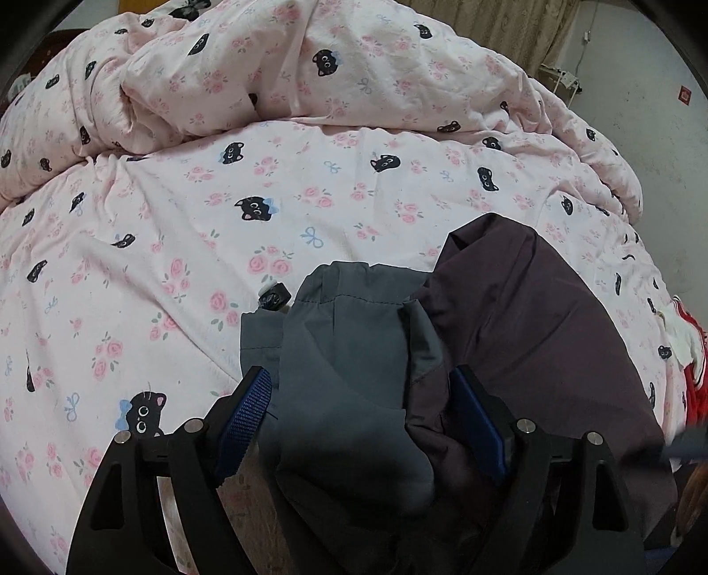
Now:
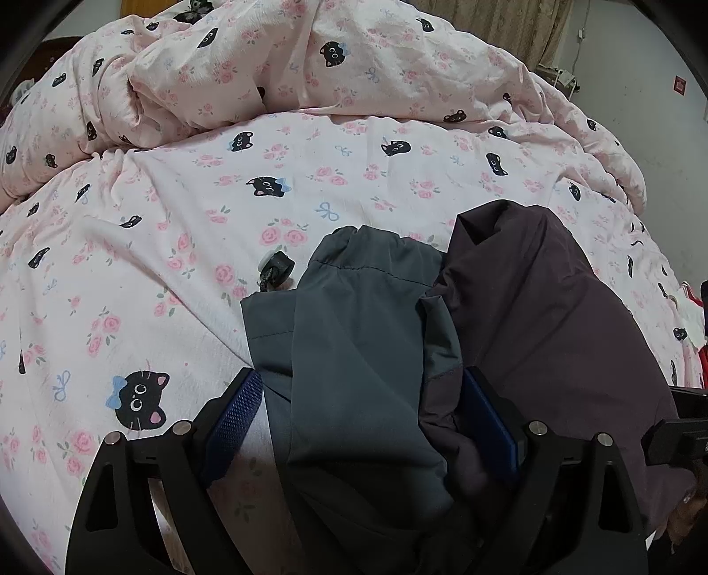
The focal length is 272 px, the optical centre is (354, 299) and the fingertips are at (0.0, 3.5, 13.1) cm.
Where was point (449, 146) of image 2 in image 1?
[440, 161]
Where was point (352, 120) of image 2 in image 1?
[343, 132]
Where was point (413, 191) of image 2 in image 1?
[398, 214]
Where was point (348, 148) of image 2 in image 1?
[337, 164]
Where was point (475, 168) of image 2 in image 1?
[465, 185]
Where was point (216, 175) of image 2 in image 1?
[206, 192]
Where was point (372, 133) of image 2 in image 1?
[362, 148]
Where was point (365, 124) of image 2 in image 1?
[356, 136]
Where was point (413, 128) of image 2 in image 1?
[405, 142]
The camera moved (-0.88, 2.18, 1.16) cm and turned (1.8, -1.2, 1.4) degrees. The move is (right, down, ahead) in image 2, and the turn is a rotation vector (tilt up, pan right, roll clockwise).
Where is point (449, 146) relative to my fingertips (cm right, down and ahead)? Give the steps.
Same point in image 1: (440, 161)
Lens distortion: too large to triangulate
Depth ≈ 25.4 cm
Right of the camera ≈ 10.5 cm
Down from the camera ≈ -16.9 cm
Offset = (right, down, depth) − fingertips = (10.5, -16.9, 25.4) − (0.0, 3.5, 13.1) = (10.5, -20.4, 12.3) cm
Between the fingers? no
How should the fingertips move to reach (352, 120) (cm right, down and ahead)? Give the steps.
Same point in image 1: (343, 132)
Lens distortion: too large to triangulate
Depth ≈ 25.6 cm
Right of the camera ≈ -0.3 cm
Down from the camera ≈ -19.9 cm
Offset = (right, down, depth) − fingertips = (-0.3, -19.9, 25.6) − (0.0, 3.5, 13.1) = (-0.3, -23.4, 12.5) cm
Between the fingers? no
